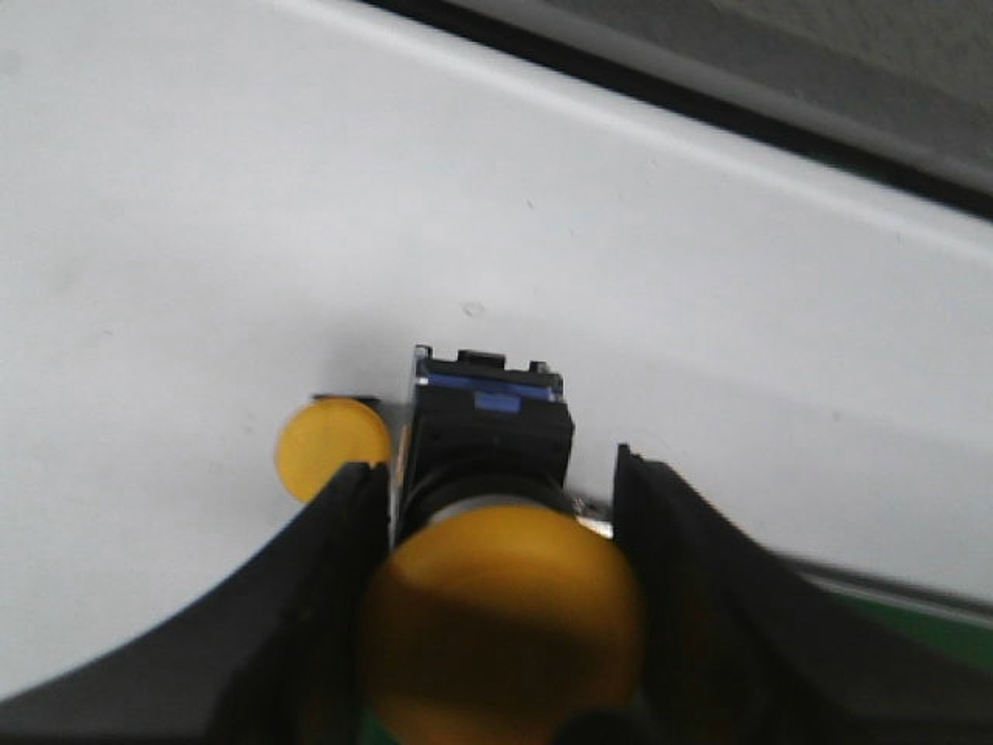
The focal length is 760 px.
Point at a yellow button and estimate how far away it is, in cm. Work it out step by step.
Location: (332, 433)
Endpoints: (278, 468), (379, 417)
Size in pixels = sqrt((379 - 278)^2 + (468 - 417)^2) = 113 px
Real size: about 3.7 cm
Depth = focal length * real size / size in pixels = 760 * 3.7 / 113 = 24.9 cm
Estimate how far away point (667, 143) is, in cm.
35.8
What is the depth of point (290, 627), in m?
0.075
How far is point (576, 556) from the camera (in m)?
0.096
